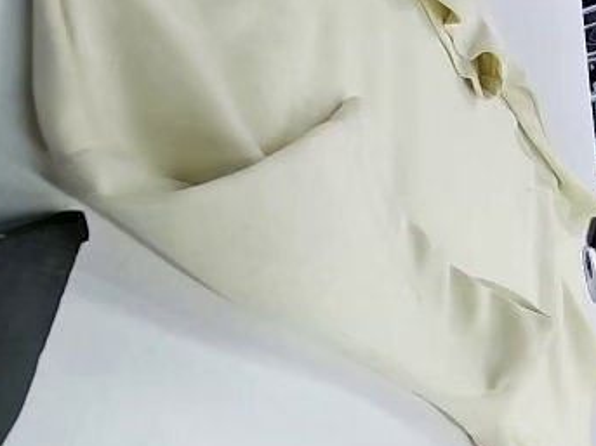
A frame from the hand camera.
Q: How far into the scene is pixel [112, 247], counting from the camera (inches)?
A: 4.0 in.
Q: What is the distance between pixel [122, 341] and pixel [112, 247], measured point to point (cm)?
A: 1.7 cm.
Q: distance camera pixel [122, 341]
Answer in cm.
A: 10.1 cm.
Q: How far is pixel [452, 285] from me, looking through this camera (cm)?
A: 20.7 cm.
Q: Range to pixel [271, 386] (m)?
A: 0.131 m.
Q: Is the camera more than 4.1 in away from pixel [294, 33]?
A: Yes.
